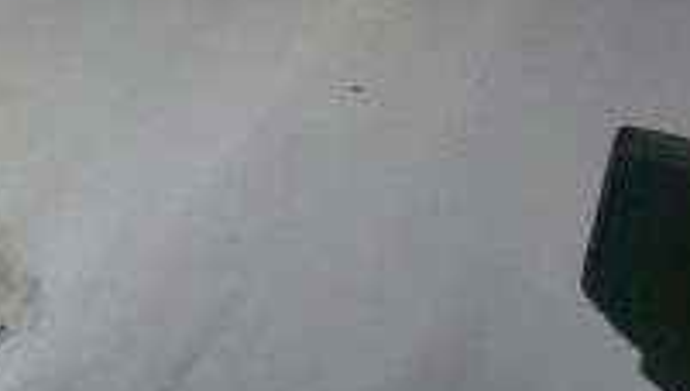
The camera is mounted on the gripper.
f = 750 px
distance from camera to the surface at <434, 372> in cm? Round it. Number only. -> 16
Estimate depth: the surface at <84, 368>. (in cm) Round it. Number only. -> 16
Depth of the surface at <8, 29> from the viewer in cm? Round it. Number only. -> 25
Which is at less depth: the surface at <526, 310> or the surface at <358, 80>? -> surface at <526, 310>
